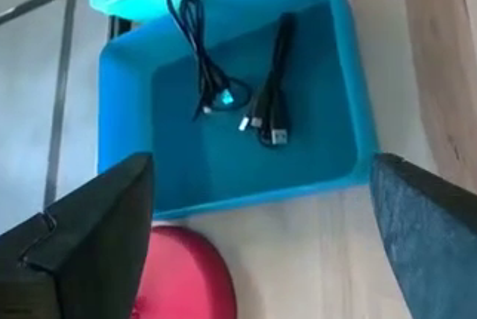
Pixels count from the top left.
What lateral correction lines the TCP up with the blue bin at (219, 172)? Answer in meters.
0.013 m left to line up with the blue bin at (219, 172).
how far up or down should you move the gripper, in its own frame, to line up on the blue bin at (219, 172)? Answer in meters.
The up/down offset of the blue bin at (219, 172) from the tool axis, in the gripper frame, is 0.164 m down.
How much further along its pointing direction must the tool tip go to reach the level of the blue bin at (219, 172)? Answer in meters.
0.307 m forward.
